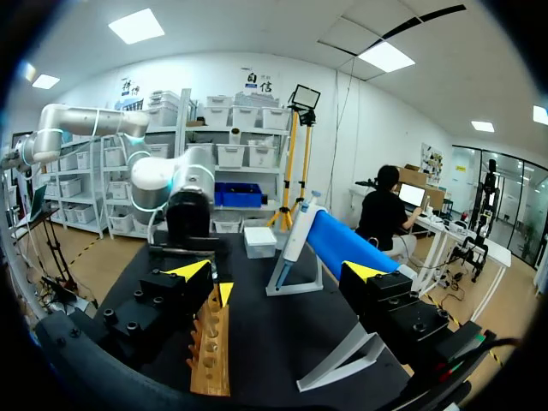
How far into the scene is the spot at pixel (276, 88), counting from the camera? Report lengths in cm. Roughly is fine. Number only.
215

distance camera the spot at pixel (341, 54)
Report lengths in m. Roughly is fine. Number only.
1.74

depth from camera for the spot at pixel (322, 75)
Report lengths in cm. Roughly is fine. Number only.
222

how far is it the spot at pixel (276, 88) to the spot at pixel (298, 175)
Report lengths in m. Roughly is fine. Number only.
1.28

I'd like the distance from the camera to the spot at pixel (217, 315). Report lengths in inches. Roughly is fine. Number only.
10

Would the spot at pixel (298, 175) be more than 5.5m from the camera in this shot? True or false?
False

